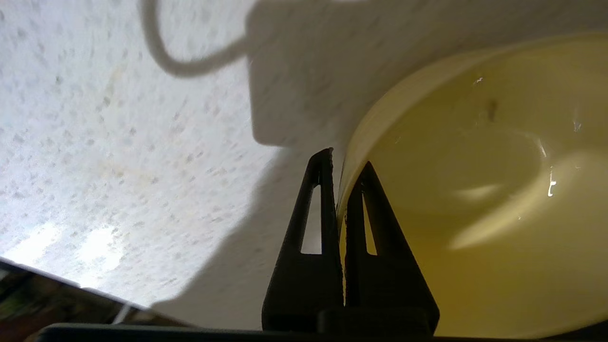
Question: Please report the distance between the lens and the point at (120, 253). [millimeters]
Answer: 202 mm.

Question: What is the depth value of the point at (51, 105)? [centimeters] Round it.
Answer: It's roughly 14 cm from the lens.

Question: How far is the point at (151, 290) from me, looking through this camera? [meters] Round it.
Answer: Its depth is about 0.22 m.

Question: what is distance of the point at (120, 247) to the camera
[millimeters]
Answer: That's 199 mm.

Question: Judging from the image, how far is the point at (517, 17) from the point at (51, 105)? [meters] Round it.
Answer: Best guess: 0.20 m.

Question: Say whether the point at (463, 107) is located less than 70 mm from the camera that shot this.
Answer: nope

